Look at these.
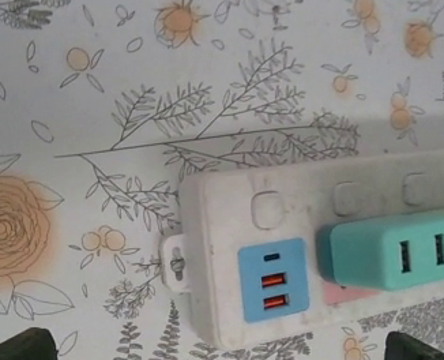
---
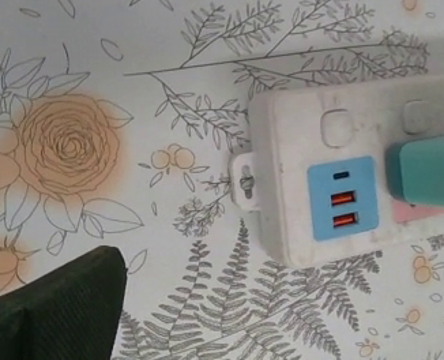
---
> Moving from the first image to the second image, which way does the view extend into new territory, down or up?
Down
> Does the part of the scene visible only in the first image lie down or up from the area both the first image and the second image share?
Up
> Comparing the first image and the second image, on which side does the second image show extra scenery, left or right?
Left
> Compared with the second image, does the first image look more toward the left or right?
Right
